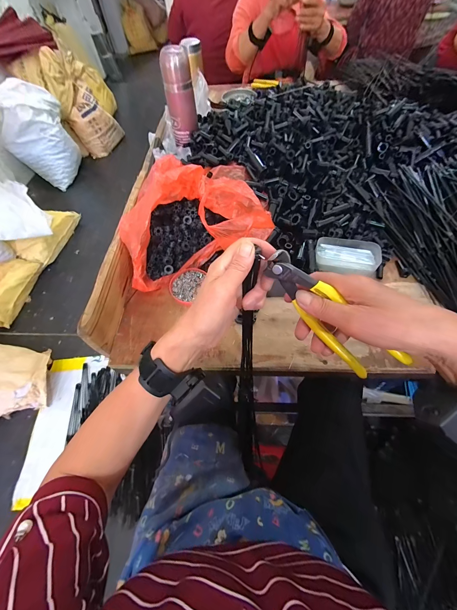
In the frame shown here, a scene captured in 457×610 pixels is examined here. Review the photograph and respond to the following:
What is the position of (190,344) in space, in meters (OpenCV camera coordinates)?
(-0.039, 0.040, 0.250)

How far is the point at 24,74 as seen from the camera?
1855mm

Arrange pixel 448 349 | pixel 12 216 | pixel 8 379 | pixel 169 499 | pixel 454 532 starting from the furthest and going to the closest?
pixel 12 216
pixel 8 379
pixel 454 532
pixel 169 499
pixel 448 349

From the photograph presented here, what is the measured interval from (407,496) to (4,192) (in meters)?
2.346

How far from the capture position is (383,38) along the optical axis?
4.779 ft

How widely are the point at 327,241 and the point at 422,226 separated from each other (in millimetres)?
201

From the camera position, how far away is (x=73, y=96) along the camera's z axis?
201.9 cm

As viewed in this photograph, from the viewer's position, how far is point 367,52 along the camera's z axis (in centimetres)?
154.6

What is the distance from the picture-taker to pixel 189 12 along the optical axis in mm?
1298

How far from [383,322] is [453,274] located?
0.382 metres

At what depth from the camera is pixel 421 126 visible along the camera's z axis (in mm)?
597

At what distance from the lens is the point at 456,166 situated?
0.539 metres

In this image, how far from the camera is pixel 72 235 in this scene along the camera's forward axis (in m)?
1.773

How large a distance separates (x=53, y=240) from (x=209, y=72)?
4.772ft

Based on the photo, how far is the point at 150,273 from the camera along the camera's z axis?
496 millimetres

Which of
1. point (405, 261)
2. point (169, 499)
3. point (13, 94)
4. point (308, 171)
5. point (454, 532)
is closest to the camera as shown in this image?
point (169, 499)

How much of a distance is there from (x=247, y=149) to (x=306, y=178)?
5.87 inches

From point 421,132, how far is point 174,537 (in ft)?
3.160

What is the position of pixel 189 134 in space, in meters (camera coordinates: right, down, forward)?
(-0.097, -0.428, 0.612)

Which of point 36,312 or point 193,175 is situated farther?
point 36,312

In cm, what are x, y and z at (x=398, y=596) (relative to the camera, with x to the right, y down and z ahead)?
(46.0, 78.9, 66.0)

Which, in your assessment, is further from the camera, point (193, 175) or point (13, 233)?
point (13, 233)
